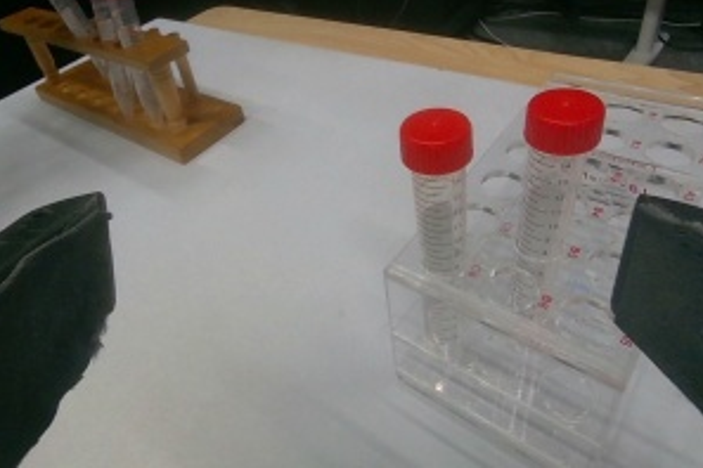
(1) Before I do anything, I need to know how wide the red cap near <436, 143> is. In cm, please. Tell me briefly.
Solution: 2.0 cm, roughly.
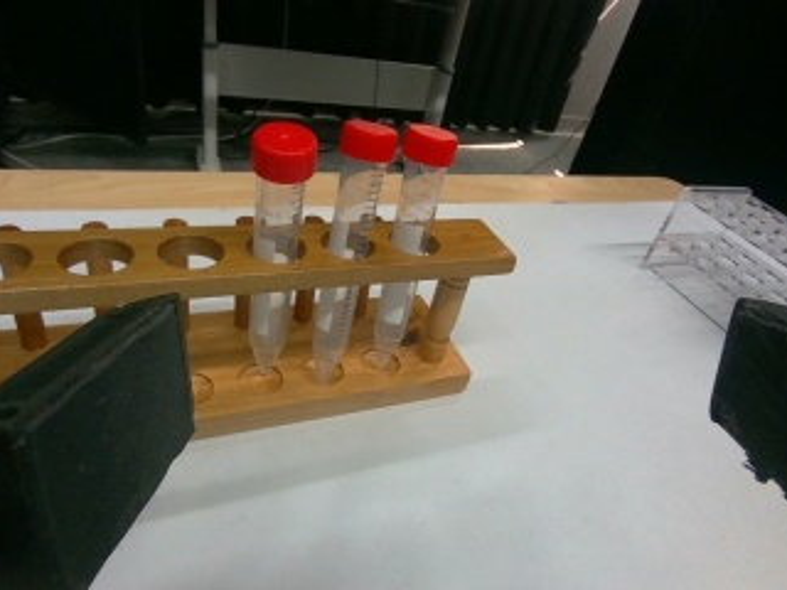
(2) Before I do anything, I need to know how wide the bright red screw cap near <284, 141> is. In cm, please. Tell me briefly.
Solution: 2.0 cm, roughly.
